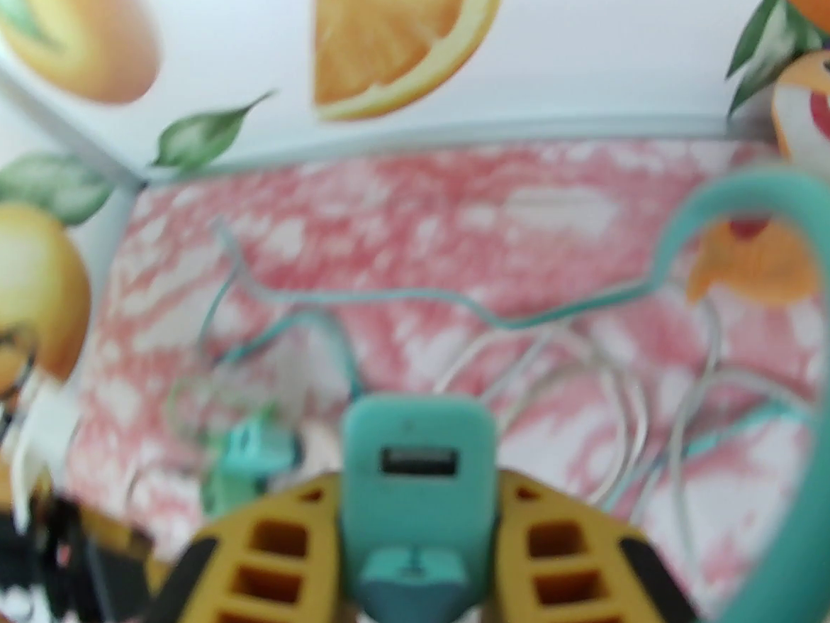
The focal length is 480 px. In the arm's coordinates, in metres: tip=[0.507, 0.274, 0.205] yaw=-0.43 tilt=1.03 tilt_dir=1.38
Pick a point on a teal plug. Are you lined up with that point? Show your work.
Teal plug: at (420, 475)
Where the gripper would land if lowered straight down: (433, 503)
Gap right in the picture ≈ 0.006 m, after correcting for the viewing angle (in raw pixels, the point is left of the landing spot)
Gap up in the picture ≈ 0.005 m
Picture right, in the arm's axes = (cos(yaw), sin(yaw)) = (cos(-0.43), sin(-0.43)) = (0.909, -0.417)
Picture up, in the arm's axes = (-sin(yaw), cos(yaw)) = (0.417, 0.909)
Move = gap right × picture right + gap up × picture up = 0.006 × (0.909, -0.417) + 0.005 × (0.417, 0.909) = (0.008, 0.002) m
Target = tip + move = (0.507, 0.274) + (0.008, 0.002) = (0.515, 0.276) m
Length of the move = √(0.008² + 0.002²) = 0.008 m
Lined up (within 0.02 m)? 0.008 < 0.02, so yes
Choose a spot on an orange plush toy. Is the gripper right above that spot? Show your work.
Orange plush toy: at (758, 254)
Where the gripper would land if lowered straight down: (433, 503)
Gap right in the picture ≈ 0.146 m
Gap up in the picture ≈ 0.113 m
Picture right, in the arm's axes = (cos(yaw), sin(yaw)) = (cos(-0.43), sin(-0.43)) = (0.909, -0.417)
Picture up, in the arm's axes = (-sin(yaw), cos(yaw)) = (0.417, 0.909)
Move = gap right × picture right + gap up × picture up = 0.146 × (0.909, -0.417) + 0.113 × (0.417, 0.909) = (0.180, 0.042) m
Target = tip + move = (0.507, 0.274) + (0.180, 0.042) = (0.687, 0.316) m
Length of the move = √(0.180² + 0.042²) = 0.185 m
Lined up (within 0.02 m)? 0.185 ≥ 0.02, so no
